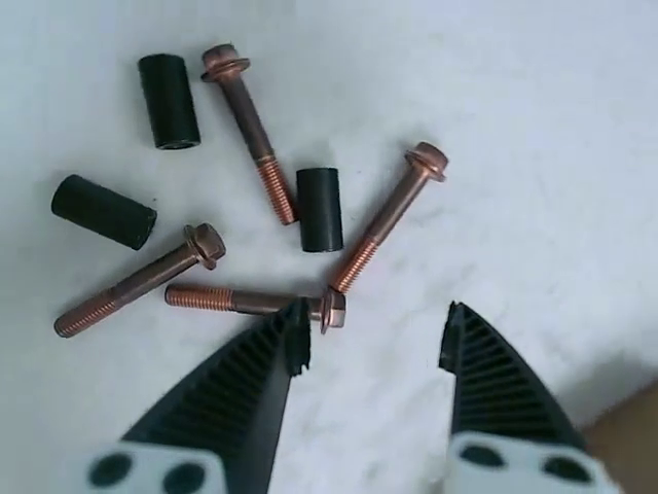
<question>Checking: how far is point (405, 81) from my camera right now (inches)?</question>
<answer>~7.9 in.</answer>
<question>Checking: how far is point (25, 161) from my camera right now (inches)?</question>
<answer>~7.2 in.</answer>
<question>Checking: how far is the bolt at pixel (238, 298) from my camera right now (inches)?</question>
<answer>~7.4 in.</answer>
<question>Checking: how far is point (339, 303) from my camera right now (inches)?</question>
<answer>~7.6 in.</answer>
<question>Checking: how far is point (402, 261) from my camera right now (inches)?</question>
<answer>~8.2 in.</answer>
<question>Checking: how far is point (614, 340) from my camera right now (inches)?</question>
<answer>~8.9 in.</answer>
